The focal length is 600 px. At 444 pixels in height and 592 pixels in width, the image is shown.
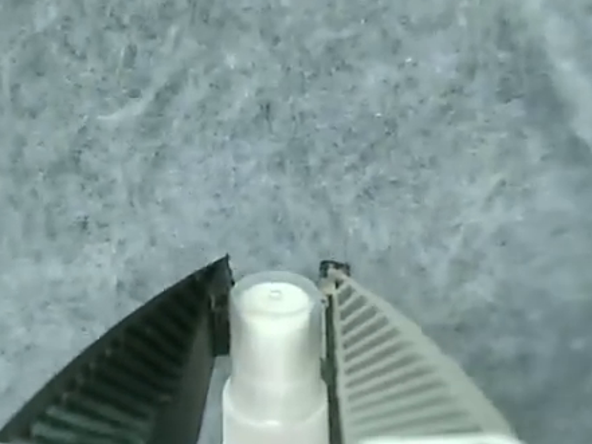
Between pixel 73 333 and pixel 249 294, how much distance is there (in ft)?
0.15

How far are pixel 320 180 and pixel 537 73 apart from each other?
45 millimetres

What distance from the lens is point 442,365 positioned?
10.0 centimetres

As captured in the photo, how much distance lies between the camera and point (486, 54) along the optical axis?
117 mm

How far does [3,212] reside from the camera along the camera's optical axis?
0.13 m

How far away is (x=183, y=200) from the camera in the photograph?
12.7 cm

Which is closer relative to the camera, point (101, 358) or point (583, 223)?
point (101, 358)

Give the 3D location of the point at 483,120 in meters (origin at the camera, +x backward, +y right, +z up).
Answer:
(-0.120, 0.036, 0.020)

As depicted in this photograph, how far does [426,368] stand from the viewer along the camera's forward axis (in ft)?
0.33

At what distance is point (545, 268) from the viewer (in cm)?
12.8

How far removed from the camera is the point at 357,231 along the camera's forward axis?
0.13 meters

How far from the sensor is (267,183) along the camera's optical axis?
0.410 ft

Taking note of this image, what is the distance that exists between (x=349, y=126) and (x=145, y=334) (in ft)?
0.18

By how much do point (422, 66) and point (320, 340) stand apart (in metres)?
0.06

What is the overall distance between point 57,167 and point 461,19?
86 mm

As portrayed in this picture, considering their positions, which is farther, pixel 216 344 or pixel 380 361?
pixel 216 344

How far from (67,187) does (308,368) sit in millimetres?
63

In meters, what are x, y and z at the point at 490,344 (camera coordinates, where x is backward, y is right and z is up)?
(-0.133, 0.041, -0.026)

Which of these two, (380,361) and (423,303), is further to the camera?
(423,303)

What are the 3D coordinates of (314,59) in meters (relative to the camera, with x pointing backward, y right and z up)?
(-0.118, 0.004, 0.032)

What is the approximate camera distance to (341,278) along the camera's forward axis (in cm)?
12.7
